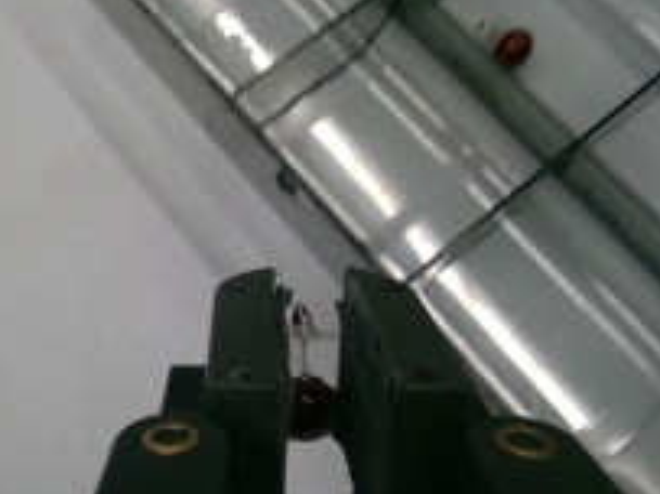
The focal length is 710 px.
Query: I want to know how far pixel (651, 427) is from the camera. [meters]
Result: 0.172 meters
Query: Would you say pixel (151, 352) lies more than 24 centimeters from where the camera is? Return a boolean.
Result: False
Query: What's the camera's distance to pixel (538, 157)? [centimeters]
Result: 19.0 centimeters
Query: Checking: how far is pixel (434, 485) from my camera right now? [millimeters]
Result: 77 millimeters
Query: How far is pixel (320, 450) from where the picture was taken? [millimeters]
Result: 166 millimeters
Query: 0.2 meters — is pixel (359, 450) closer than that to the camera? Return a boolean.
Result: True
